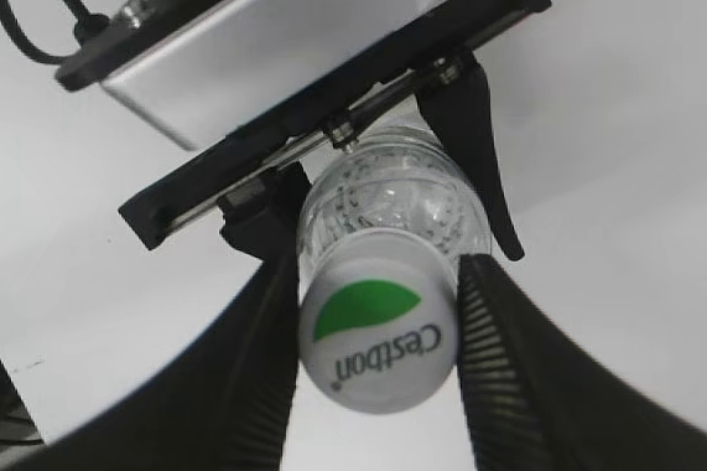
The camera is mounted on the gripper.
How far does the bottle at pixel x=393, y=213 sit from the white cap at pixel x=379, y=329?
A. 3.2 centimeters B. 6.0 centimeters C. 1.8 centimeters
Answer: B
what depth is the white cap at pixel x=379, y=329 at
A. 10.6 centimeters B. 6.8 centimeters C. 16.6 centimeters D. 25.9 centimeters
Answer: A
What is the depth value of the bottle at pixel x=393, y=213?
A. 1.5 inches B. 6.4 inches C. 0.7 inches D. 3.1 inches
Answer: B
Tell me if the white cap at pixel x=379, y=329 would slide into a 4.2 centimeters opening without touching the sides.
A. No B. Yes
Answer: B
